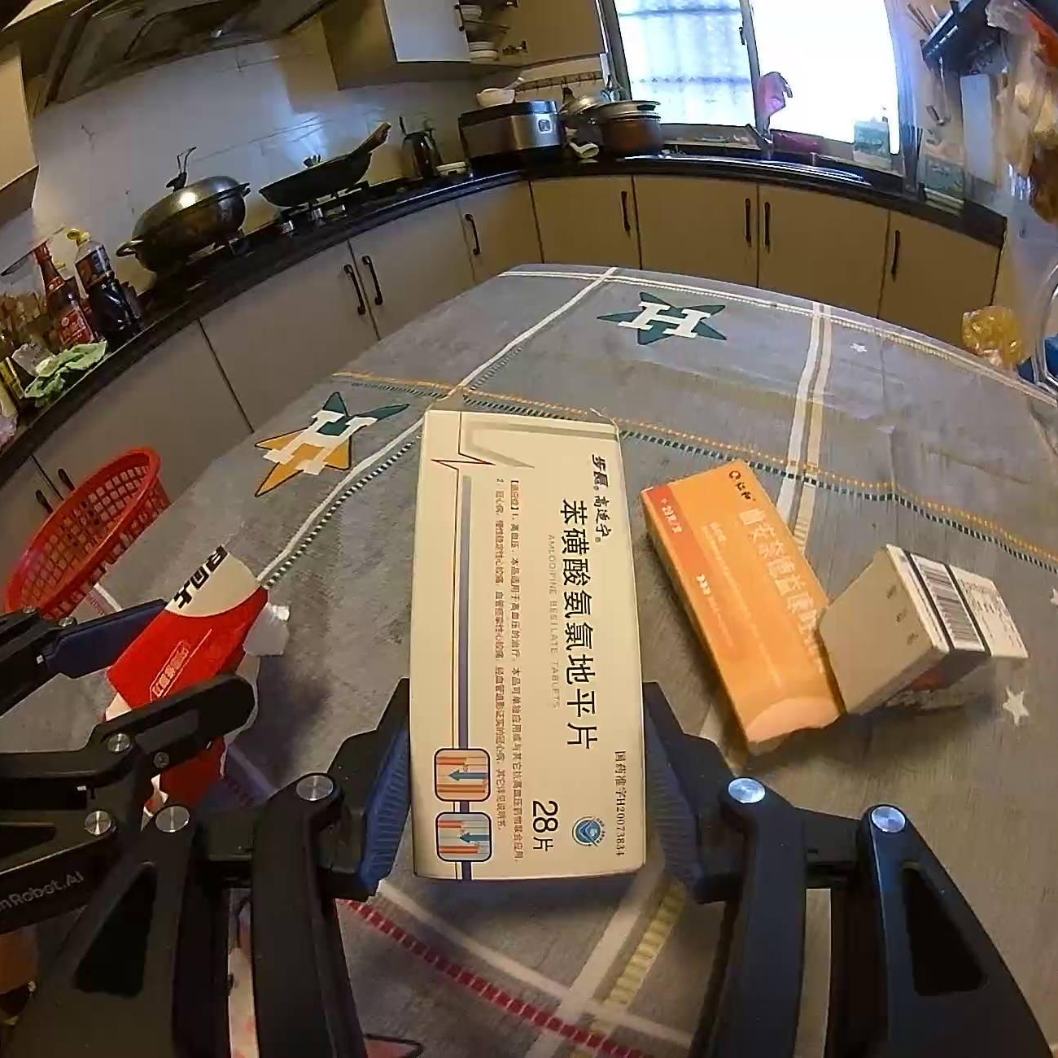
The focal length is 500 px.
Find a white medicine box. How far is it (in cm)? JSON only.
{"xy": [527, 636], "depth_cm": 10.7}
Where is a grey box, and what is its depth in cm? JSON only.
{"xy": [910, 627], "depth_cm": 9.6}
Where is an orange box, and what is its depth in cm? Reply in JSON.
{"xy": [731, 603], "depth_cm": 14.9}
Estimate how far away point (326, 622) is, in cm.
19.7
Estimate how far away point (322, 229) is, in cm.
82.6
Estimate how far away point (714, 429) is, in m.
0.247
